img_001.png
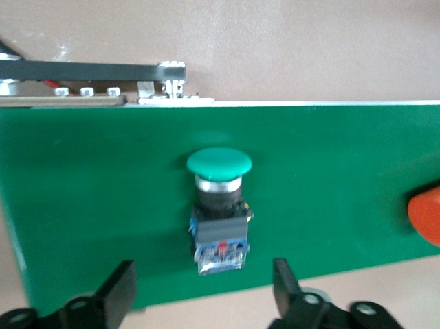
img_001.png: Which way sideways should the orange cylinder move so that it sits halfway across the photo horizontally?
left
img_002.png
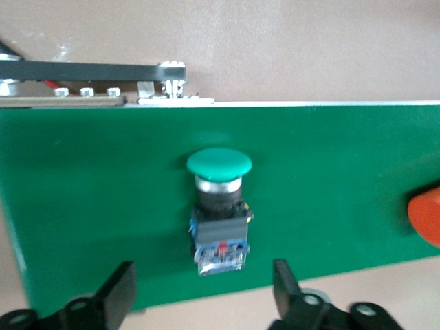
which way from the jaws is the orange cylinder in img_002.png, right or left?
right
